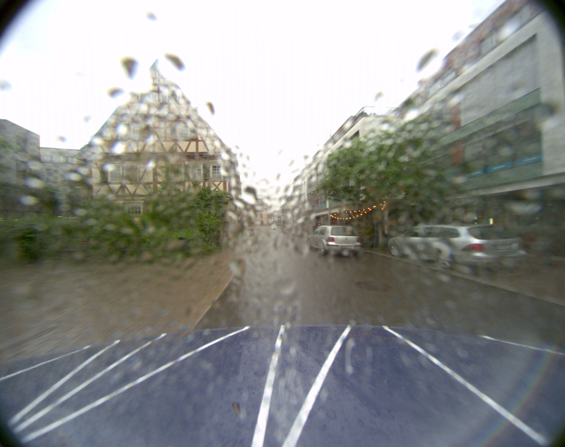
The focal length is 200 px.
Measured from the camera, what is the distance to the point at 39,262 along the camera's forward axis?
8059 millimetres

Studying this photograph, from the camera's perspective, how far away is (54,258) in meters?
9.39

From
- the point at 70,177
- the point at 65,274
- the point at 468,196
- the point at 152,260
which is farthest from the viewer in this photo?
the point at 70,177

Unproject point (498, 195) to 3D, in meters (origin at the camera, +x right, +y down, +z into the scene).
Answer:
(10.37, -1.46, 9.57)

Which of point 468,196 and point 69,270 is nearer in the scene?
point 69,270

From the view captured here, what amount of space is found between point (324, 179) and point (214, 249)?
28.3 feet

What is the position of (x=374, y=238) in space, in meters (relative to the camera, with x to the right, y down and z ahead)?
(5.45, 0.76, 11.90)

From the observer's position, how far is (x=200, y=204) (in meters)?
13.1

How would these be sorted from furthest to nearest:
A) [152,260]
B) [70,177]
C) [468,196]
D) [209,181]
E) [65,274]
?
[70,177] > [209,181] > [468,196] > [152,260] > [65,274]

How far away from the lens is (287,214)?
45.1 meters

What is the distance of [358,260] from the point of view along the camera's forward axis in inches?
349

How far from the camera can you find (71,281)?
5949mm

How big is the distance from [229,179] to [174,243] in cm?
720

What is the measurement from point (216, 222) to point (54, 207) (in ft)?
82.5

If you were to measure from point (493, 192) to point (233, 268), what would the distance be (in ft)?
42.2

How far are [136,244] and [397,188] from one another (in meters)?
11.8

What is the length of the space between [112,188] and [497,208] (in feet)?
79.8

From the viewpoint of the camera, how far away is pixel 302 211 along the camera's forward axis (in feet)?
109

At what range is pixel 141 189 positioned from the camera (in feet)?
47.4

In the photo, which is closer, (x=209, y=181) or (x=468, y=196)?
(x=468, y=196)

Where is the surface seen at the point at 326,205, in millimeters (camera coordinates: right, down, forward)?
(4880, -2244, 22485)

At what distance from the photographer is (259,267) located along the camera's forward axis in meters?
7.66

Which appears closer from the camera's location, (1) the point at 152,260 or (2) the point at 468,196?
(1) the point at 152,260
